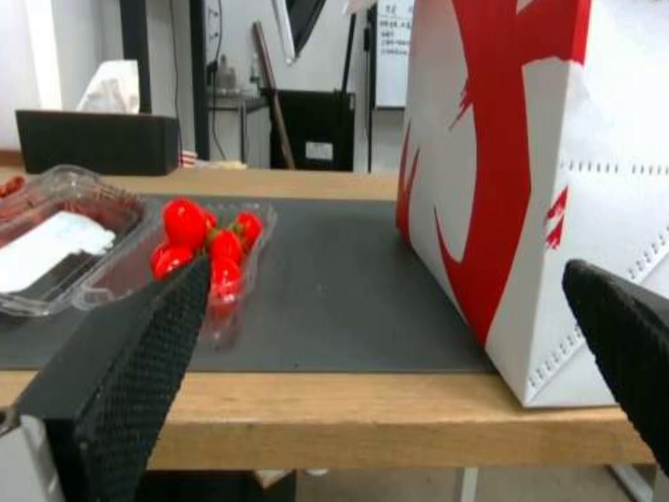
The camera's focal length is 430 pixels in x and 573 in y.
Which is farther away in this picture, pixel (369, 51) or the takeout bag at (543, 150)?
pixel (369, 51)
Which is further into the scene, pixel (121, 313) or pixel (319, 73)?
pixel (319, 73)
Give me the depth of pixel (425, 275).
~14.0 in
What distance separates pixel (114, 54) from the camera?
~38.2 in
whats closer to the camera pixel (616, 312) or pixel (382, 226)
pixel (616, 312)
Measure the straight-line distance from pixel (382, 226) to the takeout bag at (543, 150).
~11.9 in
